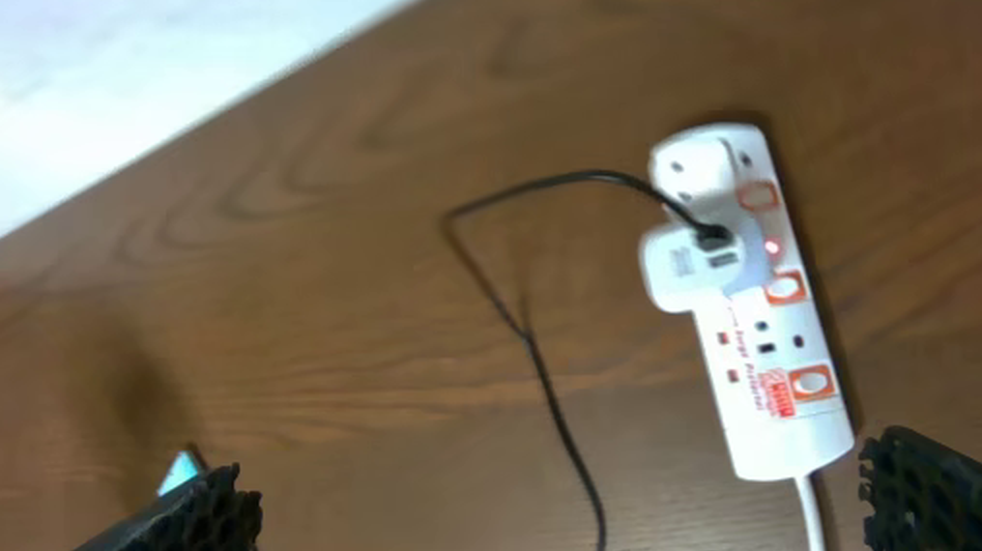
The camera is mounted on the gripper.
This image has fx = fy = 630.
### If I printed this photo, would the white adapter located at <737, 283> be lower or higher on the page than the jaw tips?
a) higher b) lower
a)

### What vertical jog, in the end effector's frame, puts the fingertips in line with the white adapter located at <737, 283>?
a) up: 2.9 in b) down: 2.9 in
b)

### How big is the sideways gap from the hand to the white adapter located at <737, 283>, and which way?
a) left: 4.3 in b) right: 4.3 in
b)

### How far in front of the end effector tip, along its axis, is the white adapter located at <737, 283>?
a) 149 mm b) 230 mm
b)

